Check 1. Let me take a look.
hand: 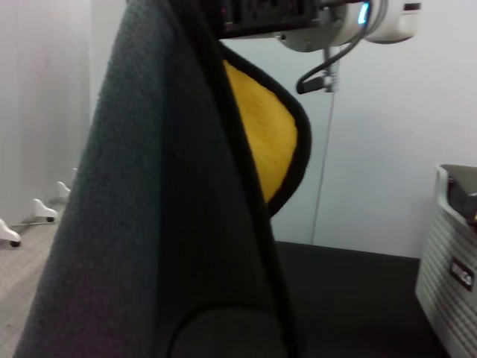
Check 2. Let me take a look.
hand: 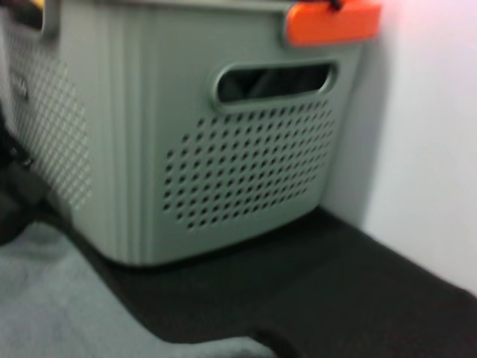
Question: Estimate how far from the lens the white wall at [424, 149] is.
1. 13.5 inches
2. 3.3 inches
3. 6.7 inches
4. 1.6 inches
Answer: 1.

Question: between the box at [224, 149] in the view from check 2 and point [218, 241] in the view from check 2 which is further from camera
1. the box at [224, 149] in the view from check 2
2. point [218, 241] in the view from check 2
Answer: 2.

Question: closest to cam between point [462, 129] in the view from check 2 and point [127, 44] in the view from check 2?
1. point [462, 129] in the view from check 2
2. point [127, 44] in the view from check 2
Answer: 2.

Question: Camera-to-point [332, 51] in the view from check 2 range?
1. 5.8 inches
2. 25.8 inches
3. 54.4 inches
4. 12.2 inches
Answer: 4.

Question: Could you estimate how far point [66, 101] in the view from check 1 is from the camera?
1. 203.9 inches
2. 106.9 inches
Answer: 2.

